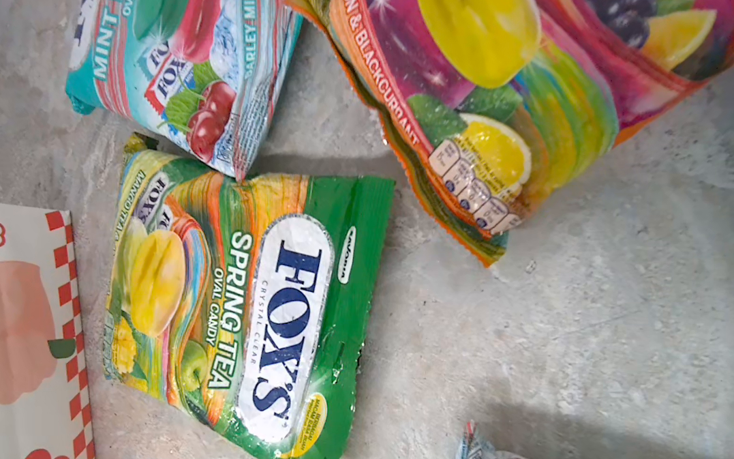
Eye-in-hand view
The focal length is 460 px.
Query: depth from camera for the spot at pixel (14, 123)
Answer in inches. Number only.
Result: 13.3
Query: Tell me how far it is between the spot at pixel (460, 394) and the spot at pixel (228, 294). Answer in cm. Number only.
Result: 11.5
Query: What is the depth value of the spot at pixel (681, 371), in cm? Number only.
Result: 16.1
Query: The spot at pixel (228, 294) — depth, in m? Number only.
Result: 0.214
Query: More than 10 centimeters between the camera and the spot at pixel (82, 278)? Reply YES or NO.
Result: YES
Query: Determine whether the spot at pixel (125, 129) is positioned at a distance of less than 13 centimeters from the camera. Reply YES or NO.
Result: NO
